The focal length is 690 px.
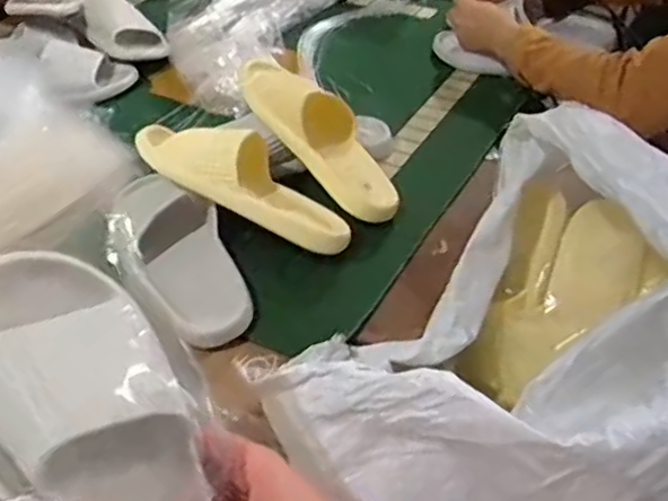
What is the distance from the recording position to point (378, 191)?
832mm

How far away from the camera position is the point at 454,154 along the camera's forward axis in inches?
38.09

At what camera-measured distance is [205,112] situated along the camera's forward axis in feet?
3.402

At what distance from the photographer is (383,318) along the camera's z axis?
0.695 m

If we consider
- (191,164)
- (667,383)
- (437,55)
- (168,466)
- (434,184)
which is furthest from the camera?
(437,55)

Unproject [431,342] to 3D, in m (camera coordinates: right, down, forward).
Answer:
(0.093, 0.087, 0.659)

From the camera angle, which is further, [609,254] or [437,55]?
[437,55]

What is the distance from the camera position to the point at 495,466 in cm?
52.1

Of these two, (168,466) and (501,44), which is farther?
(501,44)

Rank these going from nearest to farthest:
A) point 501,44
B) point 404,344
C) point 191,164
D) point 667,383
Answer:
point 667,383
point 404,344
point 191,164
point 501,44

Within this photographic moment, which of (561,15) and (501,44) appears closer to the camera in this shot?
(501,44)

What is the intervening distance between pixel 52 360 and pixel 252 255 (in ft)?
1.217

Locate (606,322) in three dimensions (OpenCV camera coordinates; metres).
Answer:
(0.238, 0.063, 0.606)

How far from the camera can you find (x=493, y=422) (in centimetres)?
49.5

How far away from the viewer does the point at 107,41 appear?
1143 millimetres

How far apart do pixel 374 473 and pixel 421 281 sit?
26.1 cm

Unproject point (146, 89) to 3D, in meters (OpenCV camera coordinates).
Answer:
(-0.307, -0.263, 1.132)

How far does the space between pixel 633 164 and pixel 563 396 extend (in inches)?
9.10

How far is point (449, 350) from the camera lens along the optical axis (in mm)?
665

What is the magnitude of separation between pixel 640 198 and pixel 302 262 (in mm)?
357

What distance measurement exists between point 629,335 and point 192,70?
735 millimetres

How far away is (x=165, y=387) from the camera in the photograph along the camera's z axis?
0.411 meters

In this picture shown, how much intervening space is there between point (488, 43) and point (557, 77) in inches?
6.02
